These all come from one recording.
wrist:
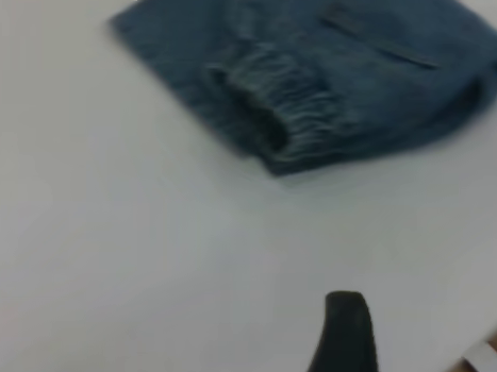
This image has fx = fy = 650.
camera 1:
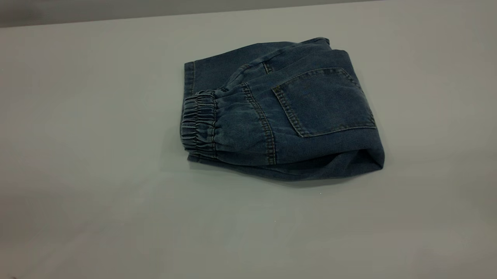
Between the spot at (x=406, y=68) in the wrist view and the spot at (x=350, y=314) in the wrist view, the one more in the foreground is the spot at (x=350, y=314) in the wrist view.
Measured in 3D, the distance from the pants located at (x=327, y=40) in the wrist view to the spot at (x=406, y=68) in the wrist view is 6.3 cm.
